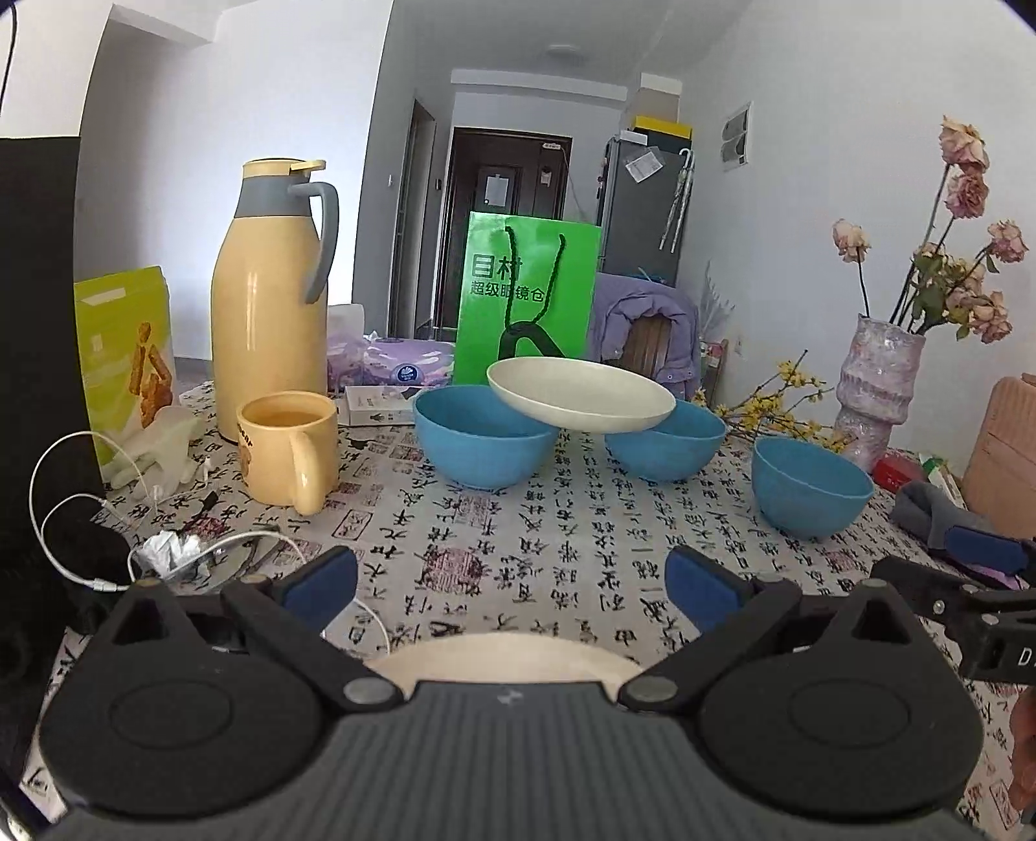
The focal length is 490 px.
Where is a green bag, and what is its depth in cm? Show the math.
Position in the image: (534, 308)
Edge pixels: (461, 296), (590, 310)
Size in pixels = sqrt((590 - 461)^2 + (310 - 296)^2) = 130 px
Physical size: about 16.5 cm
Depth = focal length * physical size / size in pixels = 490 * 16.5 / 130 = 62.2 cm
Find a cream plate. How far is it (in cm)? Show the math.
Position in the image: (581, 395)
Edge pixels: (487, 376), (669, 413)
Size in pixels = sqrt((669 - 487)^2 + (413 - 376)^2) = 186 px
Physical size: about 18.9 cm
Depth = focal length * physical size / size in pixels = 490 * 18.9 / 186 = 49.8 cm
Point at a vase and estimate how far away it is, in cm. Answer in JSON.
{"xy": [879, 369], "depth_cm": 55.9}
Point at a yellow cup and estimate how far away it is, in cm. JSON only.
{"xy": [285, 430], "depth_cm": 35.4}
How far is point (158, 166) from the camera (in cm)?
229.7
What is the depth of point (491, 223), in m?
0.567
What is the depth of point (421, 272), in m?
4.242
